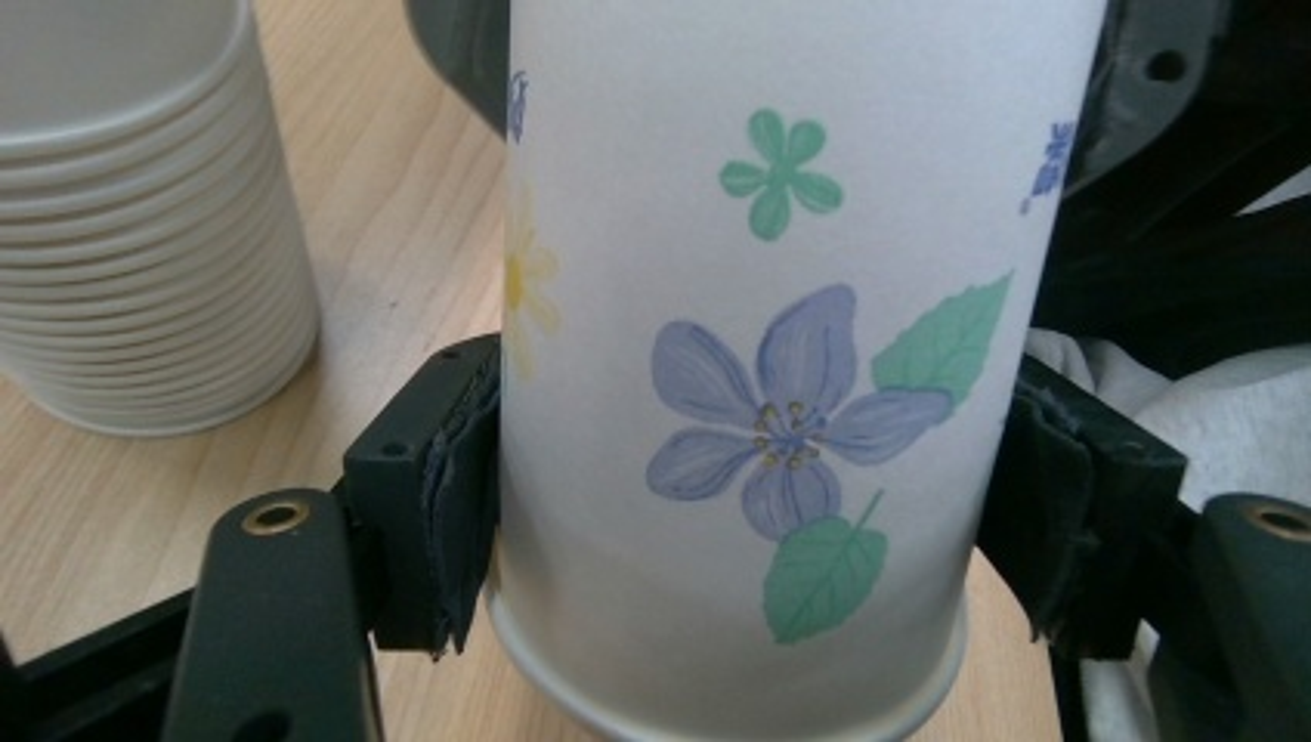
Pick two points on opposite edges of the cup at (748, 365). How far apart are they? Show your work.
True size ≈ 5.3 cm
Endpoints: (508, 356), (1011, 375)
Apparent size = sqrt((1011 - 508)^2 + (375 - 356)^2) = 503 px
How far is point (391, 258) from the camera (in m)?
0.213
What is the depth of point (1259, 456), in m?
0.217
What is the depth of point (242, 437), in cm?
17.3
